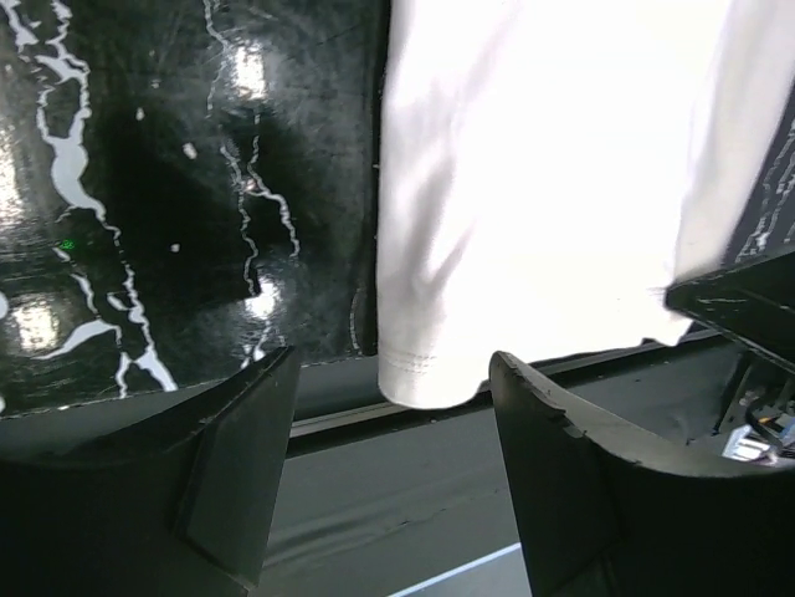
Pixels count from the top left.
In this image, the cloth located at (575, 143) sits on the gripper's right.
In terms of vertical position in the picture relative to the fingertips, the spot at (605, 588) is further down.
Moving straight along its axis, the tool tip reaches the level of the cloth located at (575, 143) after 4 inches.
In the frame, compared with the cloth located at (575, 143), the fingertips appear lower.
